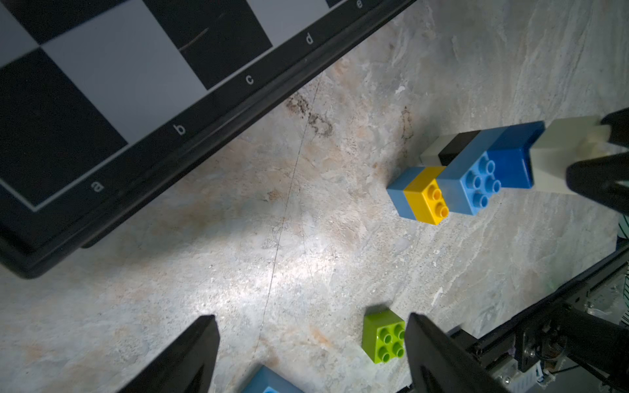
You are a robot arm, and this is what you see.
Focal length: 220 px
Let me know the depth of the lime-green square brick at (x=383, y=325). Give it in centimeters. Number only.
19.3
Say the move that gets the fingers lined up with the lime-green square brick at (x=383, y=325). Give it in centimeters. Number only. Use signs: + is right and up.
6.4, -9.0
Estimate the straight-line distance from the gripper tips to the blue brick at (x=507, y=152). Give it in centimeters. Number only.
16.3
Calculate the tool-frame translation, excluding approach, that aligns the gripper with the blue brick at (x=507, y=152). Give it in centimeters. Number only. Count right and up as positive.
13.2, 4.9
